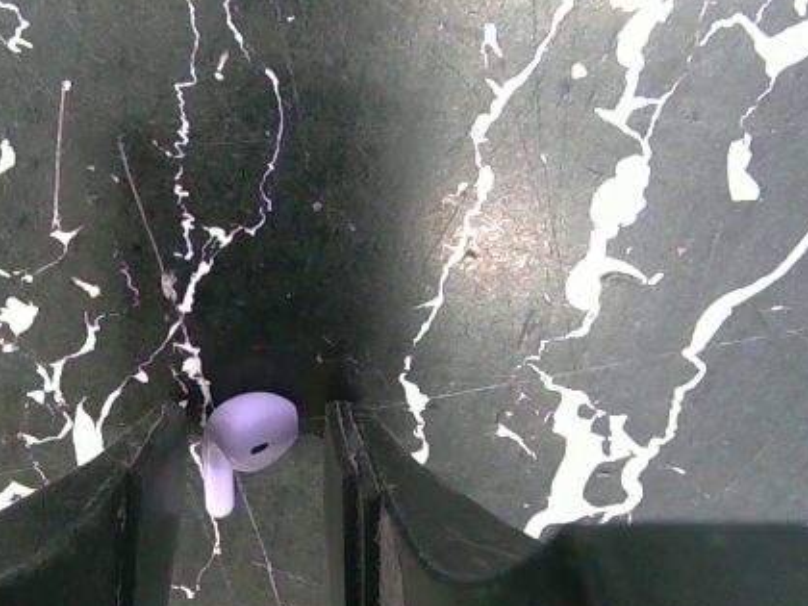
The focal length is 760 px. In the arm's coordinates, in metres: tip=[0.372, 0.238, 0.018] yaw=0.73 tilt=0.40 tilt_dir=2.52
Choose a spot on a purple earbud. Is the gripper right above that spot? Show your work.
Purple earbud: at (252, 428)
Where the gripper would land: (254, 415)
Gap right in the image ≈ 0.000 m
Gap up in the image ≈ 0.000 m
Image right, in the arm's axes = (cos(yaw), sin(yaw)) = (cos(0.73), sin(0.73)) = (0.745, 0.667)
Image up, in the arm's axes = (-sin(yaw), cos(yaw)) = (-0.667, 0.745)
Move = gap right * image right + gap up * image up = 0.000 * (0.745, 0.667) + 0.000 * (-0.667, 0.745) = (0.000, 0.000) m
Target = tip + move = (0.372, 0.238) + (0.000, 0.000) = (0.372, 0.238) m
Length of the move = sqrt(0.000^2 + 0.000^2) = 0.000 m
Lined up (within 0.02 m)? 0.000 < 0.02, so yes
